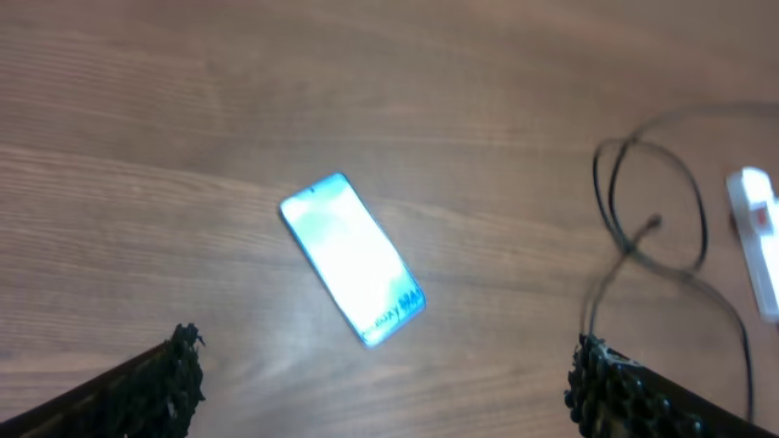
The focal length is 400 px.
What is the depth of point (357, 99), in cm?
44.1
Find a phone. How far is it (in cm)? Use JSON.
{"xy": [369, 280], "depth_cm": 37.9}
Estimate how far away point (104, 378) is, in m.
0.069
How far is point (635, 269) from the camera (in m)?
0.493
